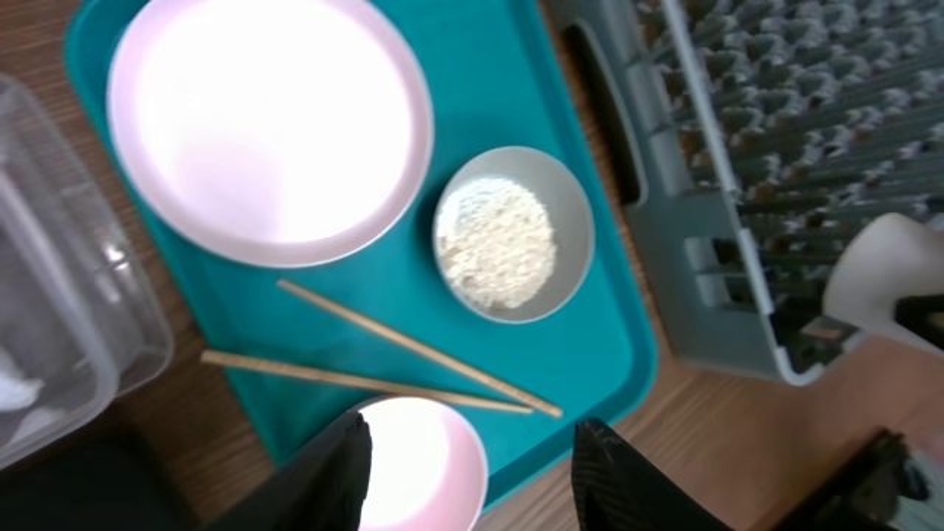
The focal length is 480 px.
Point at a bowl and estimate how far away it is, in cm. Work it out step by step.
Pixel: (522, 164)
Edge pixels: (513, 146), (513, 322)
Apparent size = 322 - 146 = 176 px
Physical size ≈ 12.2 cm
Distance = focal length · physical size / apparent size = 480 · 12.2 / 176 = 33.3 cm
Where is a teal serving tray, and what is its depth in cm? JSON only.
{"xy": [575, 356], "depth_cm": 40.2}
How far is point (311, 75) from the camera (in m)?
0.32
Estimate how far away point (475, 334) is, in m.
0.37
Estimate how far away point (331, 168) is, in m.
0.32
